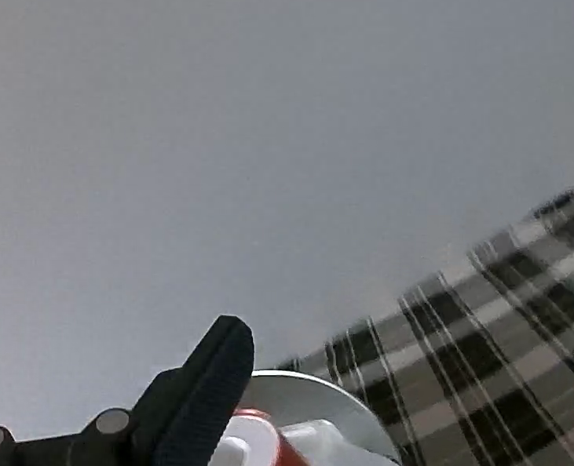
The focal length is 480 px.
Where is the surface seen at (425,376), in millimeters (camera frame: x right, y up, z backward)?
(86, -95, -295)

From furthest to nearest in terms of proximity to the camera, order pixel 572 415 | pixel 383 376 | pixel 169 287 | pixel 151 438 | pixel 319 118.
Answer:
pixel 169 287 > pixel 319 118 > pixel 383 376 > pixel 572 415 > pixel 151 438

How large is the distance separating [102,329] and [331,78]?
288 millimetres

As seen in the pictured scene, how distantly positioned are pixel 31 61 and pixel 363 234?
1.005 ft

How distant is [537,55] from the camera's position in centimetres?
33.4

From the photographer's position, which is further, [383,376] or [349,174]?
[349,174]

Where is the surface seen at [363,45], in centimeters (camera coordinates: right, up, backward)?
(5.2, 13.8, -33.2)

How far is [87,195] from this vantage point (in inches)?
14.34

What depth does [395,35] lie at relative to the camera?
330 mm

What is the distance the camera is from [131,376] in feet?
1.36

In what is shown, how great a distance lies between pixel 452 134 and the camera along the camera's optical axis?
1.164ft

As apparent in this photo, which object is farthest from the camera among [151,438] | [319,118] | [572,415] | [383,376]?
[319,118]

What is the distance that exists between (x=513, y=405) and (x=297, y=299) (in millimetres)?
203

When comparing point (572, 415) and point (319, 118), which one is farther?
point (319, 118)

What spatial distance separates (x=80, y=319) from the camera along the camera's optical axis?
39.8 centimetres

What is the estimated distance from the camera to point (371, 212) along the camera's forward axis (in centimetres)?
37.3

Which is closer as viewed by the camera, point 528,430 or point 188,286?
point 528,430

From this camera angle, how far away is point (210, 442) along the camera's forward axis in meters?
0.09

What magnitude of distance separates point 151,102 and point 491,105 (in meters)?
0.27

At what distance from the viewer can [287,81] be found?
0.34 m

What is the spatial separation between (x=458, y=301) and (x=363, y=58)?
199 mm

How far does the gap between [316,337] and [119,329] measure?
0.17 metres

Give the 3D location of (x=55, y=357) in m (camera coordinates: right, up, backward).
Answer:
(-0.227, -0.118, -0.411)
